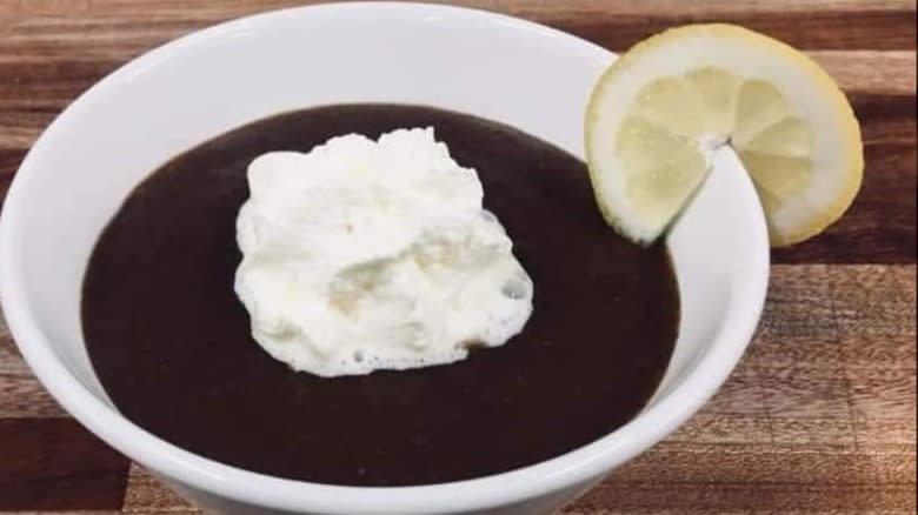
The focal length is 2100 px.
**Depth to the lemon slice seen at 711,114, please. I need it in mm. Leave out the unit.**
412

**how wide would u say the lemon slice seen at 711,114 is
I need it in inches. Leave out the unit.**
2.1

